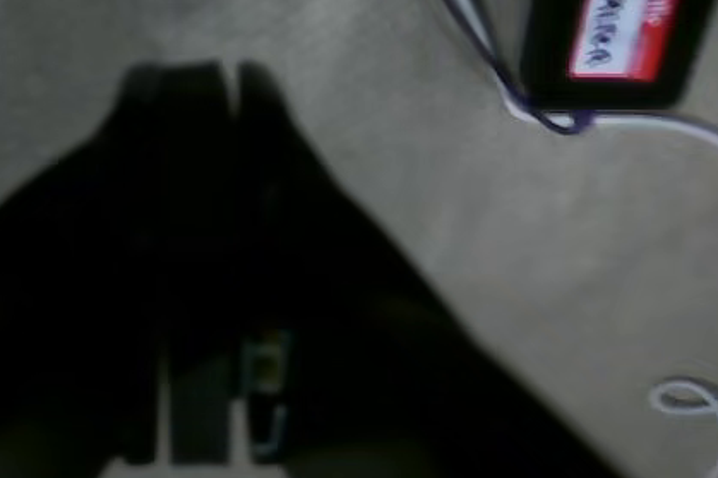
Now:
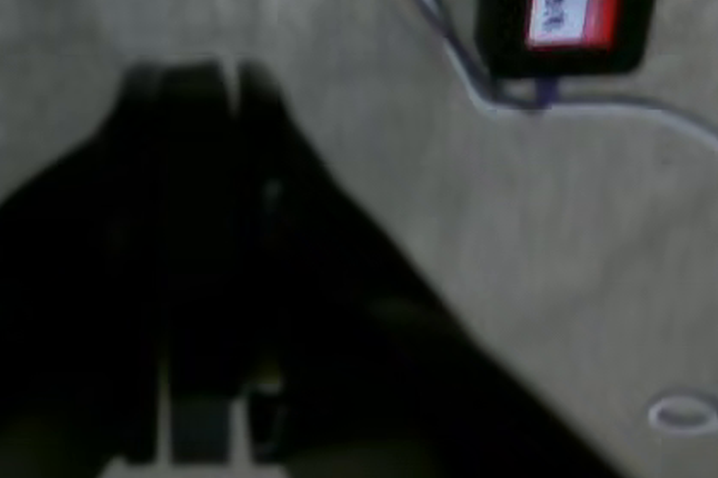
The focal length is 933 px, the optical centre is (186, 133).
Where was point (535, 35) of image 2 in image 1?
[579, 67]
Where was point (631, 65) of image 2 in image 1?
[673, 99]
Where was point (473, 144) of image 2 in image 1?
[504, 148]
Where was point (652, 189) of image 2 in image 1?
[679, 194]
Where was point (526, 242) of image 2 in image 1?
[551, 237]
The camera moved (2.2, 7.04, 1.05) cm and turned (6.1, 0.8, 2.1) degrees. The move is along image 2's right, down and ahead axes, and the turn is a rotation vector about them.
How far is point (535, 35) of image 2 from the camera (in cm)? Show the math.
In image 1: (579, 67)
Lens distortion: small
With the camera's turn undone = (579, 67) rotated by (-6.1, -0.8, -2.1) degrees = (562, 153)
Shift in y = 153 - 35 = 118 px
Pixels from centre = 153 - 133 = 20 px
Depth = (focal length * move down - pixels from centre * move ahead) / shift = (933 * 7.04 - 20 * 1.05) / 118 = (6568.32 - 21) / 118 = 6547.32 / 118 = 55.5 cm
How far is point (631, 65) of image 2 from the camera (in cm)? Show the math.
In image 1: (673, 99)
Lens distortion: small
With the camera's turn undone = (673, 99) rotated by (-6.1, -0.8, -2.1) degrees = (657, 181)
Shift in y = 181 - 65 = 116 px
Pixels from centre = 181 - 133 = 48 px
Depth = (focal length * move down - pixels from centre * move ahead) / shift = (933 * 7.04 - 48 * 1.05) / 116 = (6568.32 - 50.4) / 116 = 6517.92 / 116 = 56.2 cm
